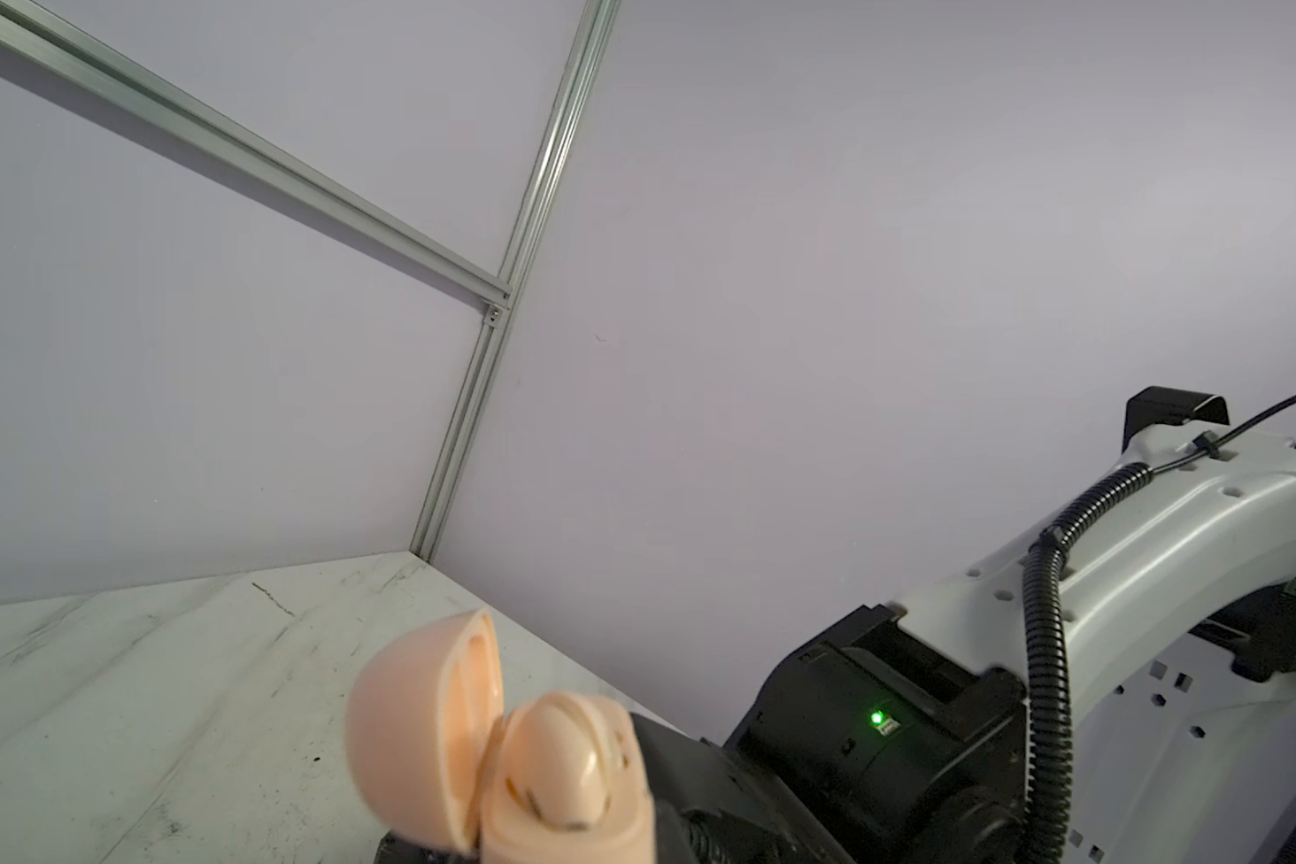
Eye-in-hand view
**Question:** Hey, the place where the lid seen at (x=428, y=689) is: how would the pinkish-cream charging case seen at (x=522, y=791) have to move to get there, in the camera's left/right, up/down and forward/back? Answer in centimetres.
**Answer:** 1.3 to the left, 1.1 up, 0.3 forward

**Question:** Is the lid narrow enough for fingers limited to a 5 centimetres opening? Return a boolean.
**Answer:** True

